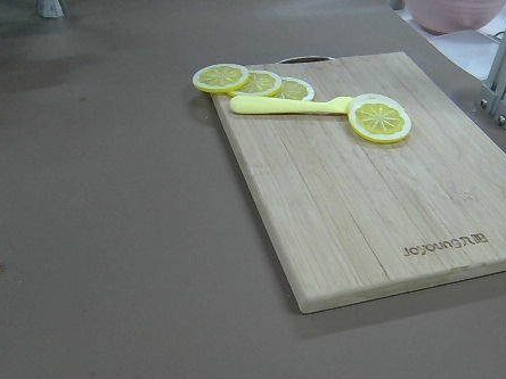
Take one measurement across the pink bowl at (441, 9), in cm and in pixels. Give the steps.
Physical span ≈ 16.1 cm
Edges: (406, 7), (502, 7)
Apparent span = 502 − 406 = 96 px
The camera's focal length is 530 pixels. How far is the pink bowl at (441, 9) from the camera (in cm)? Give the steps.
Distance = focal length × physical span / apparent span = 530 × 16.1 / 96 = 88.9 cm
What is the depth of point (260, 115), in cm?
50.5
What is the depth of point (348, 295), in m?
0.359
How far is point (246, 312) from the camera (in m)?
0.360
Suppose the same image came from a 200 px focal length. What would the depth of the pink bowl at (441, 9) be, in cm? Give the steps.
Distance = focal length × physical span / apparent span = 200 × 16.1 / 96 = 33.5 cm
